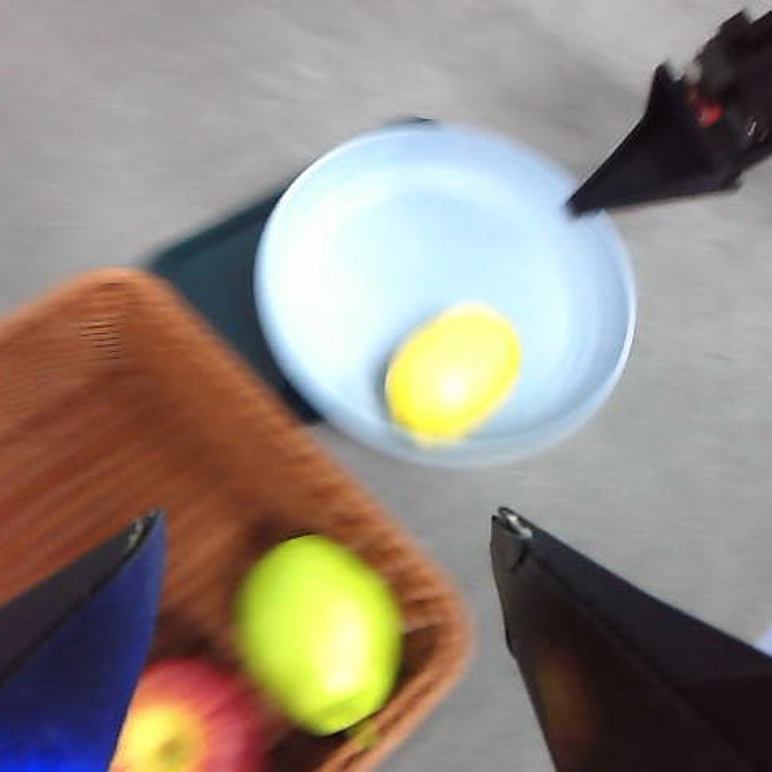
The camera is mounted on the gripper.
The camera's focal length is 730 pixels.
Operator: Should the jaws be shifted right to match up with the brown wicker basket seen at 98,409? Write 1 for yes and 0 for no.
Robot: 0
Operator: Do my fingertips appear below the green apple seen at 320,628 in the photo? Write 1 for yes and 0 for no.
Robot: 0
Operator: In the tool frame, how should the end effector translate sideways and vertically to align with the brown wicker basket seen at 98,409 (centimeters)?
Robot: 14.1 cm left; 9.6 cm down
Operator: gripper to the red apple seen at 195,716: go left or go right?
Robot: Left
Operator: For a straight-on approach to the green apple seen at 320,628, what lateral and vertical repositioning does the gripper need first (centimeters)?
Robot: 0.4 cm left; 13.7 cm down
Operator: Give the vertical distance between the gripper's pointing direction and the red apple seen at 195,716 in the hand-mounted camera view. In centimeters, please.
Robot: 16.3 cm down
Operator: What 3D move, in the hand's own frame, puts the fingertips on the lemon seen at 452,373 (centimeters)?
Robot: 6.8 cm right; 6.3 cm down; 26.8 cm forward
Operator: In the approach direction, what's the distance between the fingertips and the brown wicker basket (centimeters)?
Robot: 29.6 cm
